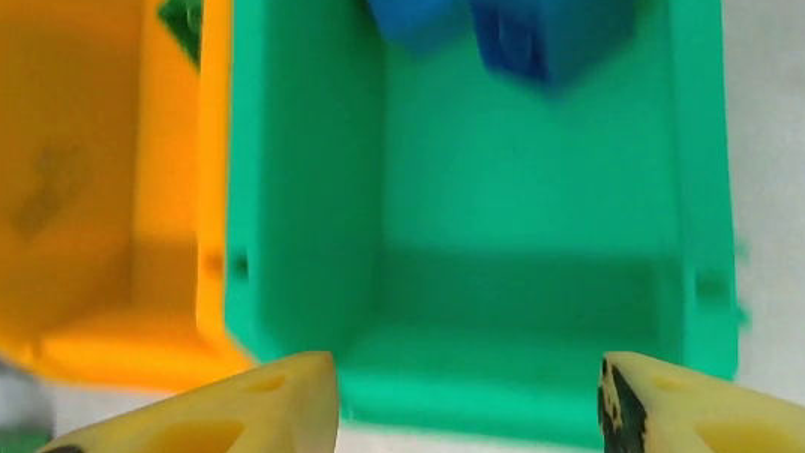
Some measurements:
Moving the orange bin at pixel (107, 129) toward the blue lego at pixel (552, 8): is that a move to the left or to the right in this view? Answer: right
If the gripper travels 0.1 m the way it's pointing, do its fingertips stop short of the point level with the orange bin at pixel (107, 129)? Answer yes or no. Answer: Yes.
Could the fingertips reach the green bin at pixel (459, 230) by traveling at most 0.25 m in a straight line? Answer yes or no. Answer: Yes.
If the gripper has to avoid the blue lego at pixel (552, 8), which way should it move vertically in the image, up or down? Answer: down
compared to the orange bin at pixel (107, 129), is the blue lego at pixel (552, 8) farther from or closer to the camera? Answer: closer
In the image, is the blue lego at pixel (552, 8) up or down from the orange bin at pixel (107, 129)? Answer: up
